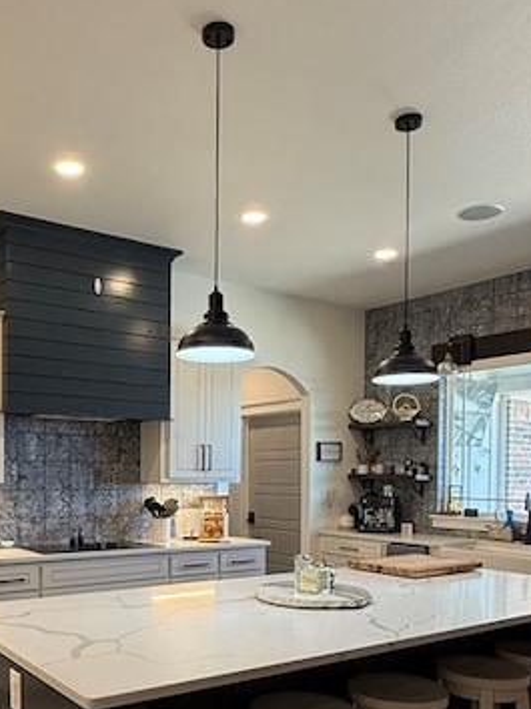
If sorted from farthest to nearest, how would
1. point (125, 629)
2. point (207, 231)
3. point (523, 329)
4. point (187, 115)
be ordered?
1. point (523, 329)
2. point (207, 231)
3. point (187, 115)
4. point (125, 629)

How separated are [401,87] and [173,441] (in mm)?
2765

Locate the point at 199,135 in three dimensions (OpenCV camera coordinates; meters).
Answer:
(-0.33, -0.96, 3.47)

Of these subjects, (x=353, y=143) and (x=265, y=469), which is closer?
(x=353, y=143)

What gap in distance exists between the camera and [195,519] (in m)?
5.47

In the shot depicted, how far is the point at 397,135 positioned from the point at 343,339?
130 inches

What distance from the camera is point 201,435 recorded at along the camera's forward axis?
520cm

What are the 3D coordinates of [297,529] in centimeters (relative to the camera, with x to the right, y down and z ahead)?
(28, 168, 644)

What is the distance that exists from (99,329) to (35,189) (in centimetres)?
100

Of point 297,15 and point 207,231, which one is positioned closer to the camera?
point 297,15

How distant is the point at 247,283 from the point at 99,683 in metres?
4.65

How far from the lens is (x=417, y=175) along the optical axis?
3.98 meters

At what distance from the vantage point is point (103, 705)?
1.40 m

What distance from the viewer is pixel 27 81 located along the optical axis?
2942mm

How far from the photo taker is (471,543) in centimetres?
531

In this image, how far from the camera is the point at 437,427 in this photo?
6143 mm

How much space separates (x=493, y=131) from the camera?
3554 mm

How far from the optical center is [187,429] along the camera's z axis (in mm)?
5109

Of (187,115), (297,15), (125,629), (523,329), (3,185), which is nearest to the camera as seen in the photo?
(125,629)

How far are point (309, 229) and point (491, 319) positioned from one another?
1944mm

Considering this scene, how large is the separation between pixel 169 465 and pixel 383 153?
246cm

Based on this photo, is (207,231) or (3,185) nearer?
(3,185)

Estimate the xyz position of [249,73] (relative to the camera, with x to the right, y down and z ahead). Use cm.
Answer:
(-9, -103, 297)
